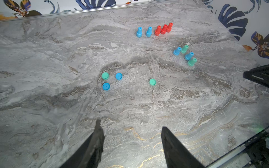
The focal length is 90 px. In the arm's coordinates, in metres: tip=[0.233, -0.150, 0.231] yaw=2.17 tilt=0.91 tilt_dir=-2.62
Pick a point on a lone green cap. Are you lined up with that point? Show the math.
Lone green cap: at (152, 82)
Going straight down, the gripper lands at: (125, 128)
Gap right in the picture ≈ 0.100 m
Gap up in the picture ≈ 0.151 m
Picture right, in the arm's axes = (cos(yaw), sin(yaw)) = (cos(2.17), sin(2.17)) = (-0.564, 0.826)
Picture up, in the arm's axes = (-sin(yaw), cos(yaw)) = (-0.826, -0.564)
Move = gap right * picture right + gap up * picture up = 0.100 * (-0.564, 0.826) + 0.151 * (-0.826, -0.564) = (-0.181, -0.003) m
New position = tip + move = (0.233, -0.150) + (-0.181, -0.003) = (0.052, -0.153) m
Length of the move = sqrt((-0.181)^2 + (-0.003)^2) = 0.181 m
Lined up (within 0.02 m)? 0.181 >= 0.02, so no
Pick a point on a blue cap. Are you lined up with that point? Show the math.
Blue cap: at (118, 76)
Going straight down, the gripper lands at: (125, 128)
Gap right in the picture ≈ -0.030 m
Gap up in the picture ≈ 0.166 m
Picture right, in the arm's axes = (cos(yaw), sin(yaw)) = (cos(2.17), sin(2.17)) = (-0.564, 0.826)
Picture up, in the arm's axes = (-sin(yaw), cos(yaw)) = (-0.826, -0.564)
Move = gap right * picture right + gap up * picture up = -0.030 * (-0.564, 0.826) + 0.166 * (-0.826, -0.564) = (-0.120, -0.118) m
New position = tip + move = (0.233, -0.150) + (-0.120, -0.118) = (0.113, -0.268) m
Length of the move = sqrt((-0.120)^2 + (-0.118)^2) = 0.168 m
Lined up (within 0.02 m)? 0.168 >= 0.02, so no
